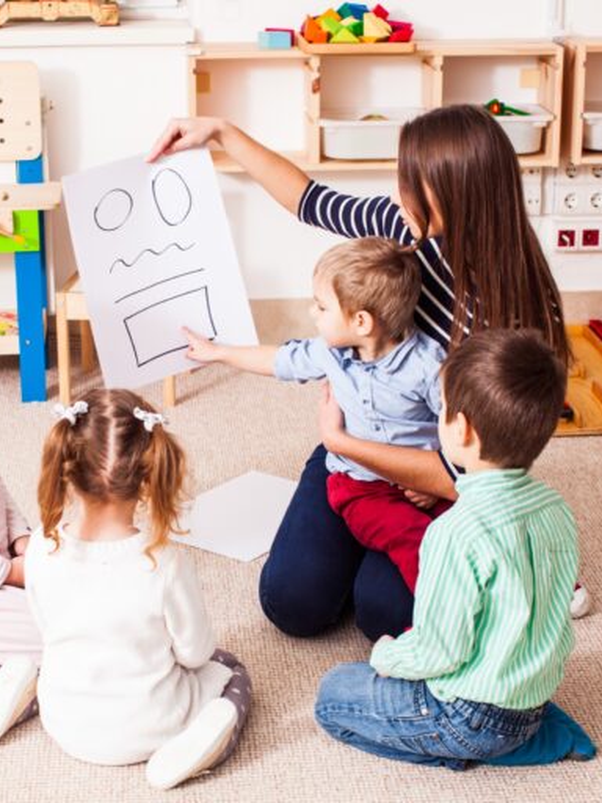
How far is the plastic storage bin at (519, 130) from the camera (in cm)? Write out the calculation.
Opposite edges: (493, 117), (553, 117)
Actual size ≈ 15.6 cm
Apparent size = 553 - 493 = 60 px
Focal length ≈ 1410 px
Depth = focal length · actual size / apparent size = 1410 · 15.6 / 60 = 366.6 cm
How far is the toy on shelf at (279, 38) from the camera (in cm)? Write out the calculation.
Opposite edges: (258, 38), (295, 39)
Actual size ≈ 9.8 cm
Apparent size = √((295 - 258)² + (39 - 38)²) = 37 px
Depth = focal length · actual size / apparent size = 1410 · 9.8 / 37 = 373.5 cm
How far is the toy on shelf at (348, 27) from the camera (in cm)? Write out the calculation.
Opposite edges: (299, 26), (412, 26)
Actual size ≈ 28.8 cm
Apparent size = 412 - 299 = 113 px
Depth = focal length · actual size / apparent size = 1410 · 28.8 / 113 = 359.4 cm
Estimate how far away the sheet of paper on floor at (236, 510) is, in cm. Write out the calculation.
Opposite edges: (188, 503), (275, 535)
Actual size ≈ 19.0 cm
Apparent size = √((275 - 188)² + (535 - 503)²) = 93 px
Depth = focal length · actual size / apparent size = 1410 · 19.0 / 93 = 288.1 cm
